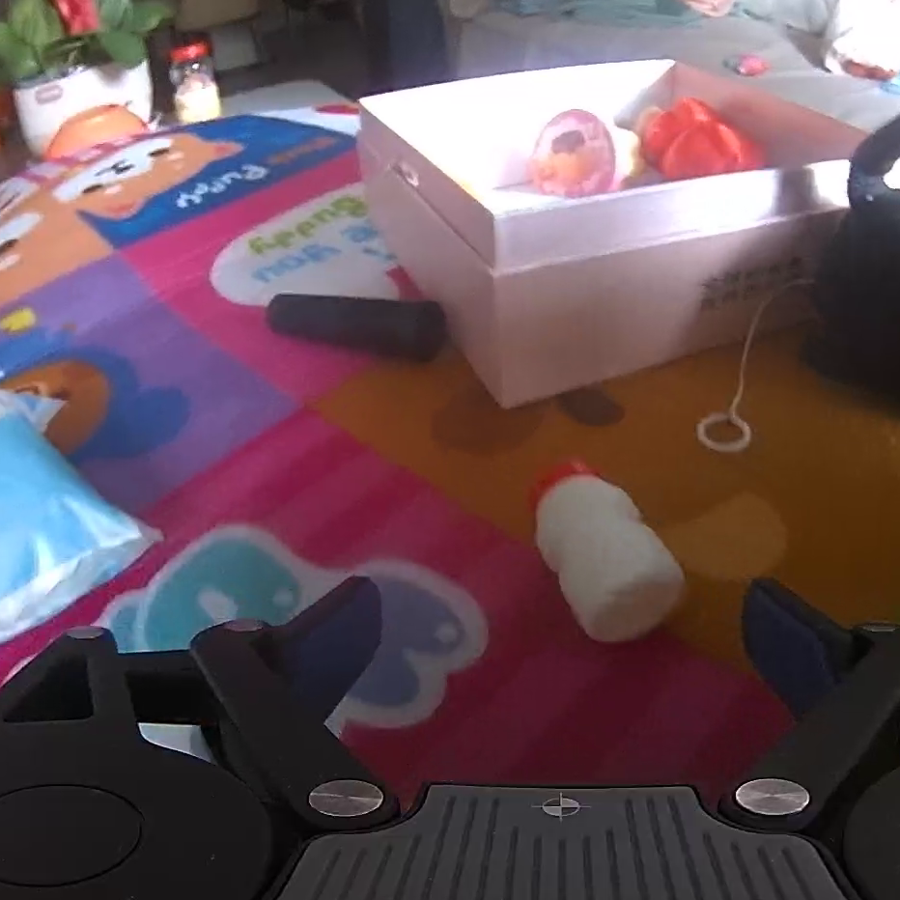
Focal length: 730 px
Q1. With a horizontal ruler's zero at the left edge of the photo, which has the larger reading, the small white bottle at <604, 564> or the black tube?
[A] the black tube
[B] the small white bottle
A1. [B]

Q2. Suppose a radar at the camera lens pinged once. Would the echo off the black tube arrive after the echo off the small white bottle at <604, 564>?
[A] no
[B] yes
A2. [B]

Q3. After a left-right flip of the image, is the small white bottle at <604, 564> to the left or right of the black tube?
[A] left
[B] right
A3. [A]

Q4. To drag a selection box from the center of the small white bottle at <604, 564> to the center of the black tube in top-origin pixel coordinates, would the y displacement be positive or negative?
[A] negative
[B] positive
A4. [A]

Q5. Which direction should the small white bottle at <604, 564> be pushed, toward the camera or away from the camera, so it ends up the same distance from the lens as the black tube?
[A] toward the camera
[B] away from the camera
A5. [B]

